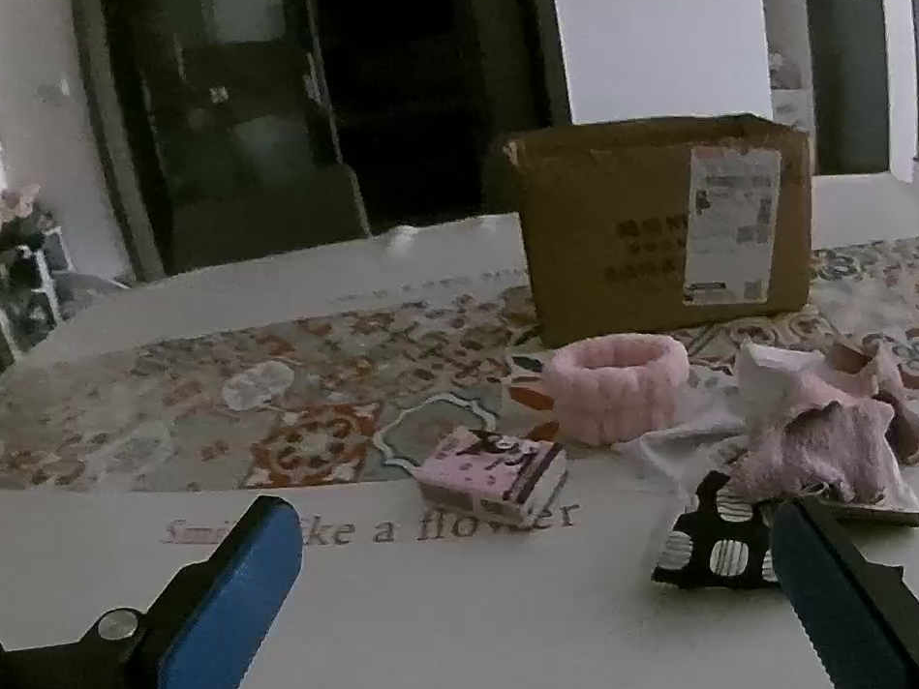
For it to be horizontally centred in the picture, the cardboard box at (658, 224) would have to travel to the left.
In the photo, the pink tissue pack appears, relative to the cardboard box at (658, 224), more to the left.
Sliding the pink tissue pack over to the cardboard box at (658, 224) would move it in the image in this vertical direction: up.
